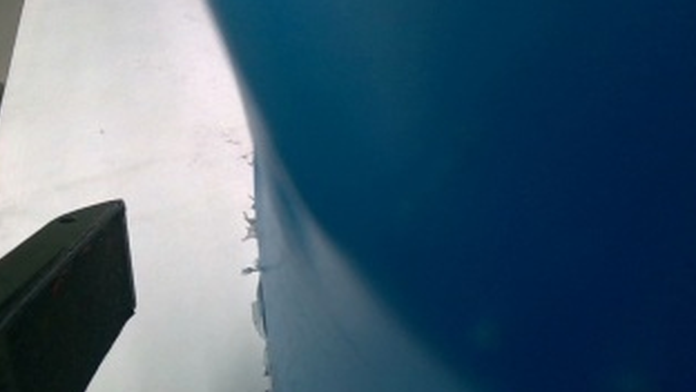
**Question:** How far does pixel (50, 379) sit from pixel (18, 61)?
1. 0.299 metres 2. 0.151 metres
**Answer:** 1.

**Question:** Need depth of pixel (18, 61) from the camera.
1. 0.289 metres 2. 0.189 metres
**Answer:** 1.

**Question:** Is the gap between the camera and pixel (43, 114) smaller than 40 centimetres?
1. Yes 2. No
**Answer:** 1.

